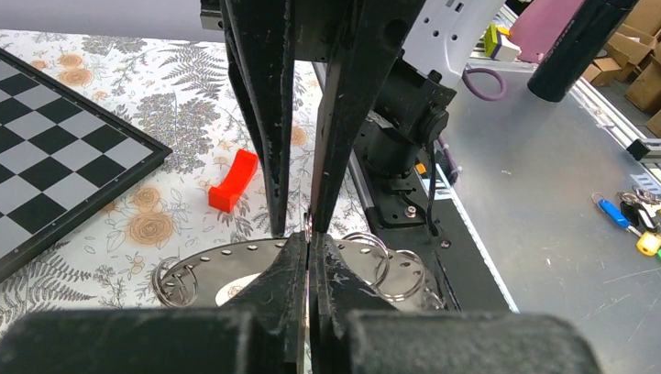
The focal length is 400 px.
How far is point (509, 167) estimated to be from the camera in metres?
0.583

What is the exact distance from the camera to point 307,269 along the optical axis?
0.345ft

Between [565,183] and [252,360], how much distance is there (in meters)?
0.651

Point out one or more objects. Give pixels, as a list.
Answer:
- keyring [178, 283]

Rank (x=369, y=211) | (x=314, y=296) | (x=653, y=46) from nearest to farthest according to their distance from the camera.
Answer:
1. (x=314, y=296)
2. (x=369, y=211)
3. (x=653, y=46)

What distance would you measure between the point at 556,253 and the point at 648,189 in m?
0.268

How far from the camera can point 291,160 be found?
1.641 ft

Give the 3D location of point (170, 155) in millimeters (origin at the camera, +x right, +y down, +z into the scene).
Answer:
(-192, -38, 464)

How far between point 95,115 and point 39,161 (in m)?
0.088

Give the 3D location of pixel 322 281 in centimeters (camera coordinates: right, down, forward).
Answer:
(-0.2, 2.3, 9.3)

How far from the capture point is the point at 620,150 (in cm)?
68.1

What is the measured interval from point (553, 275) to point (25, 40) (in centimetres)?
76.9

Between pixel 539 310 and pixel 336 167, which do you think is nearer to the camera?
pixel 336 167

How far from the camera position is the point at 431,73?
15.67 inches

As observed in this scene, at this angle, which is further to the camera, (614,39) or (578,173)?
(614,39)

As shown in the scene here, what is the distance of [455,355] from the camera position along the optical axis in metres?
0.031

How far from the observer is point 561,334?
0.033 m

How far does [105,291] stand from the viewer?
13.44 inches
